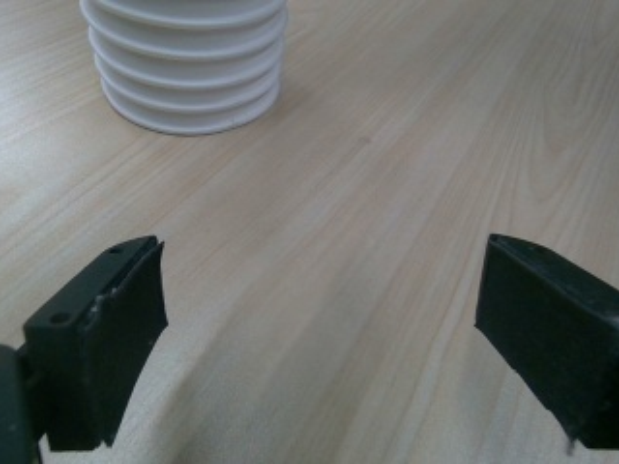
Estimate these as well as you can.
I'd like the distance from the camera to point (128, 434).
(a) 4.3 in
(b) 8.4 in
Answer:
a
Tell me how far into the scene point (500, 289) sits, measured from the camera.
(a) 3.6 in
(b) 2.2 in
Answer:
a
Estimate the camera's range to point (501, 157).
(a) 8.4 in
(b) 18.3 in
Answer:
a
